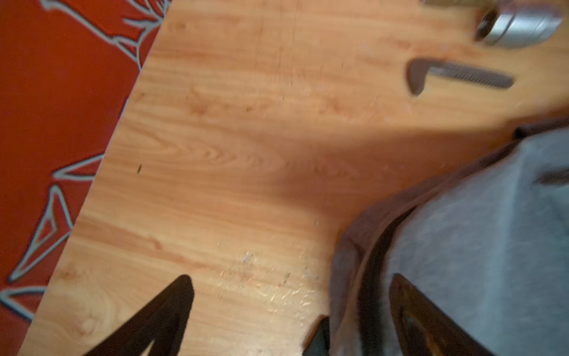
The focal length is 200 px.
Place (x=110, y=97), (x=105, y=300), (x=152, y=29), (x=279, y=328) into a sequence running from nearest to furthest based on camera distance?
(x=279, y=328) < (x=105, y=300) < (x=110, y=97) < (x=152, y=29)

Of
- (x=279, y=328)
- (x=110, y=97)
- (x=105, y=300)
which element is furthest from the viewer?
(x=110, y=97)

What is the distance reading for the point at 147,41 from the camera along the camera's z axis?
0.316m

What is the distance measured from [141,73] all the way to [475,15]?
19.63 inches

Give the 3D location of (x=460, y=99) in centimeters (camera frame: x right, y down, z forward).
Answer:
(21.9, -8.5, 25.2)

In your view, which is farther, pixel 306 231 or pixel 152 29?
pixel 152 29

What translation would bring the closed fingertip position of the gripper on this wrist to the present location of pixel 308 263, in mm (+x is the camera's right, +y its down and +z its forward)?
(23, 41, 120)

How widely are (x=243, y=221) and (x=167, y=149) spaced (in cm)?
14.2

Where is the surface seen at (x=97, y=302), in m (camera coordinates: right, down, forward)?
(-0.213, 0.136, 0.223)

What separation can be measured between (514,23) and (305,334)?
0.411 m

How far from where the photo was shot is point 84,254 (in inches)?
9.42

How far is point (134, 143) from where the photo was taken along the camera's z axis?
0.273 m

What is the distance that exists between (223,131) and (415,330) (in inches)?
10.07

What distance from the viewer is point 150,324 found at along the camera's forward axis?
6.8 cm

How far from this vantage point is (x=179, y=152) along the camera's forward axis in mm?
263

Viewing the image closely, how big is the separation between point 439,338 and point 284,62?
303 millimetres

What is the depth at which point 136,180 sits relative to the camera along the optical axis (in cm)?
25.8

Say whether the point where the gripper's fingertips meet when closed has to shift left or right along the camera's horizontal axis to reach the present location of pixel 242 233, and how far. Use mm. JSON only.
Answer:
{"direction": "left", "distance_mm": 51}

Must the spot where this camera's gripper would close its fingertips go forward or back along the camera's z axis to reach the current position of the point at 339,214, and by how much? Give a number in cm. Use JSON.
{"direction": "forward", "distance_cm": 13.1}

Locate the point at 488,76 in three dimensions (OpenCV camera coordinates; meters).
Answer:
(0.258, -0.114, 0.256)

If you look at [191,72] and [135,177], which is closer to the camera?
[135,177]

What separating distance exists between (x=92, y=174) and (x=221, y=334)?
9.87 inches

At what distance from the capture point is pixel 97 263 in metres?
0.235

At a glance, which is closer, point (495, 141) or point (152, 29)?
point (495, 141)

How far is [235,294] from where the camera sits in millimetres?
213

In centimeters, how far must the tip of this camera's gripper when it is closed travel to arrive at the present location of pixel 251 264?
13.8

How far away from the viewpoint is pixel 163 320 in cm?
7.6
